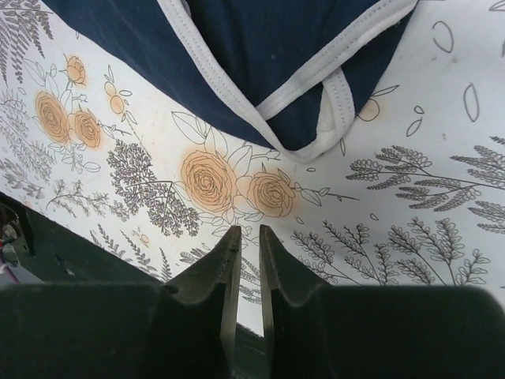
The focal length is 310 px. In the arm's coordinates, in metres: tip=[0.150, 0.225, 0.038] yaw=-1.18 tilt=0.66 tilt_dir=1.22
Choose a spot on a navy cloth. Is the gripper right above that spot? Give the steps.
Navy cloth: at (260, 39)
Spot straight below the gripper: (273, 211)
Error right in the image ~ -0.004 m
Error up in the image ~ 0.084 m
Image right, in the arm's axes = (cos(yaw), sin(yaw)) = (cos(-1.18), sin(-1.18)) = (0.381, -0.925)
Image up, in the arm's axes = (-sin(yaw), cos(yaw)) = (0.925, 0.381)
Move = error right * image right + error up * image up = -0.004 * (0.381, -0.925) + 0.084 * (0.925, 0.381) = (0.076, 0.036) m
Target = tip + move = (0.150, 0.225) + (0.076, 0.036) = (0.226, 0.261) m
Length of the move = sqrt(0.076**2 + 0.036**2) = 0.084 m
Lined up (within 0.02 m)? 0.084 >= 0.02, so no
